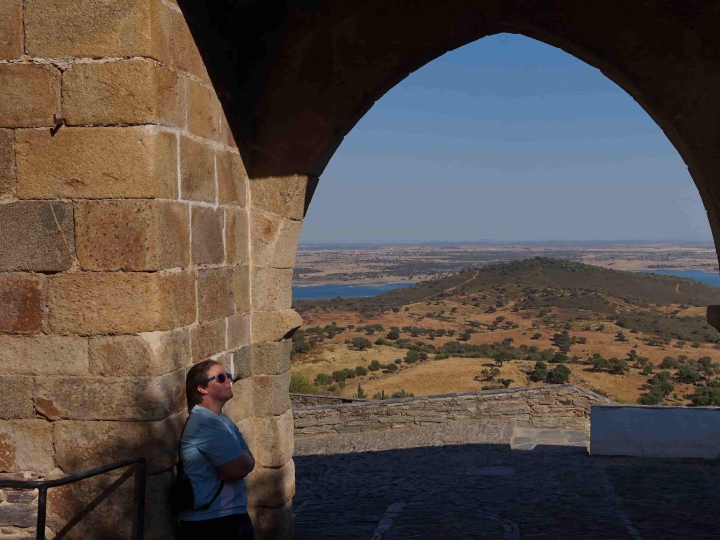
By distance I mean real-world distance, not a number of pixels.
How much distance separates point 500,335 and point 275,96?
35.0 m

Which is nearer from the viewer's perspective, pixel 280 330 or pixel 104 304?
pixel 104 304

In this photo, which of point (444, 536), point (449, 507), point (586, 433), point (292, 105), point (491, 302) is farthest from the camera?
point (491, 302)

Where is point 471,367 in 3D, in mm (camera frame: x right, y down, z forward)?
(3720, 3250, 27490)

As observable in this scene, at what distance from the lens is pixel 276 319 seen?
509cm

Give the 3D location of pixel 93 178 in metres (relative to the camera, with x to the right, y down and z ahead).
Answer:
(-1.18, -0.40, 3.87)

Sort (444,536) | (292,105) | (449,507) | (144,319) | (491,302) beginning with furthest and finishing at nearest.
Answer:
(491,302) > (449,507) > (444,536) > (292,105) > (144,319)

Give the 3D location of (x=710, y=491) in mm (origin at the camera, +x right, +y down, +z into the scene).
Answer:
(3900, 2458, 8908)

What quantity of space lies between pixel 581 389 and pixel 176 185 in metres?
13.2

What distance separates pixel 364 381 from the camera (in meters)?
27.0

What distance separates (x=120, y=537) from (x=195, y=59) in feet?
7.65

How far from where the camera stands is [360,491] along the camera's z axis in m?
9.31

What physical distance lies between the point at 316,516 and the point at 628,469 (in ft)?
15.6

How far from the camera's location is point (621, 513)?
25.6 ft

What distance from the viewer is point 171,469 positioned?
4.02 meters

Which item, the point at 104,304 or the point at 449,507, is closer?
the point at 104,304

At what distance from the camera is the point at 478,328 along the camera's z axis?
42.3 m

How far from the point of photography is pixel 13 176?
396 centimetres

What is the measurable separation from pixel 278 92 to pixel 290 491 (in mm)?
2438

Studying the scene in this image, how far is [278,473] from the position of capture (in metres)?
5.09

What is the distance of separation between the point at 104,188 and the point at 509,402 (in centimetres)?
1298

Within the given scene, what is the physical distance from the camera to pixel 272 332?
5068 mm

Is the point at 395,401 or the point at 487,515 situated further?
the point at 395,401
